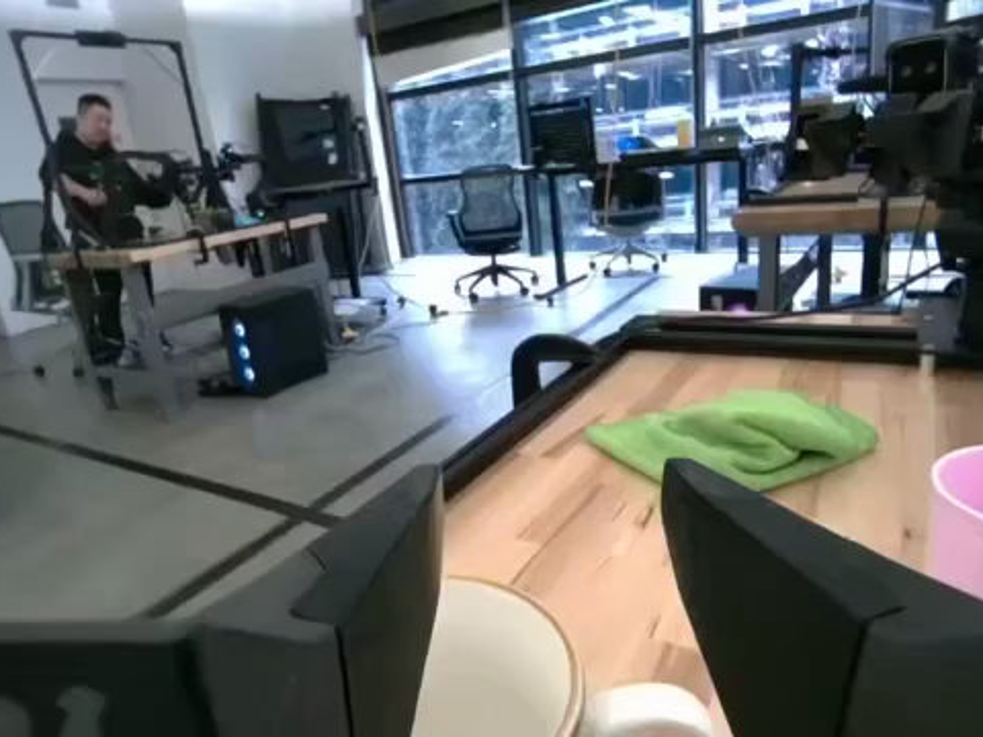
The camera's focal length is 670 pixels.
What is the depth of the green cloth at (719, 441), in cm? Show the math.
Real span ≈ 21.6 cm
Opposite edges: (590, 441), (875, 441)
Span in pixels = 875 - 590 = 285 px
Depth = focal length · real span / span in pixels = 670 · 21.6 / 285 = 50.8 cm
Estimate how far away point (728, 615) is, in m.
0.083
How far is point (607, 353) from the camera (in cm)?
77.1
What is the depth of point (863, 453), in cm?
49.8
